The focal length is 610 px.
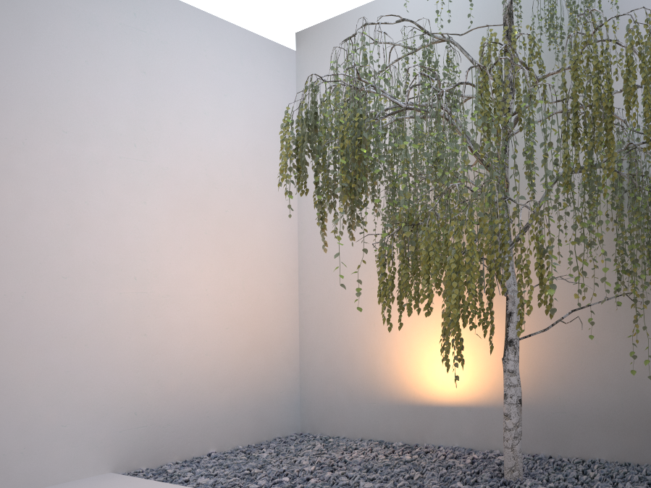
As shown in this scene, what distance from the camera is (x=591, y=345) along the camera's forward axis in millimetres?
3384

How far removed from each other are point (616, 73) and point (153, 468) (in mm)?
3729

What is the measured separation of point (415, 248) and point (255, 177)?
272cm

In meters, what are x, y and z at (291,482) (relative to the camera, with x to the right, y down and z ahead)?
(-0.18, 1.36, 3.57)

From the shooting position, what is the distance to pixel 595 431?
130 inches

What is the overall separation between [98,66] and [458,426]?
3297 mm

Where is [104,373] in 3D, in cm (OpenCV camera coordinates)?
(-131, 82, 426)

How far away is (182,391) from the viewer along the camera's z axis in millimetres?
4581

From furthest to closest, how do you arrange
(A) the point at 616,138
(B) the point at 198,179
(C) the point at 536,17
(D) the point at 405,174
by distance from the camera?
1. (B) the point at 198,179
2. (C) the point at 536,17
3. (A) the point at 616,138
4. (D) the point at 405,174

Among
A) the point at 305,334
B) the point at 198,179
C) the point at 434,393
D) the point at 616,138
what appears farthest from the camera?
the point at 305,334

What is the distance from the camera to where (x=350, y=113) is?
280 centimetres

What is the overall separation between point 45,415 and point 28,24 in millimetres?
2258

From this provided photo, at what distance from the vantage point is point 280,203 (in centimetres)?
533

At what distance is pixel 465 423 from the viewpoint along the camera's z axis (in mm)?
4008

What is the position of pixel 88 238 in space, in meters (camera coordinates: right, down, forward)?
(-1.40, -0.01, 4.31)

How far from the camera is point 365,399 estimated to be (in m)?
4.70

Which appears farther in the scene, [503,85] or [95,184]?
[95,184]

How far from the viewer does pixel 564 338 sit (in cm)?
352

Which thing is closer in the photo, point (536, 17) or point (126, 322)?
point (536, 17)

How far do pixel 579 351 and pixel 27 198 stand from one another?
3347 mm

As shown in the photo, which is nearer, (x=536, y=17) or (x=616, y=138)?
(x=616, y=138)

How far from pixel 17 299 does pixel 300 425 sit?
2229 mm

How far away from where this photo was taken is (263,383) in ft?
16.5
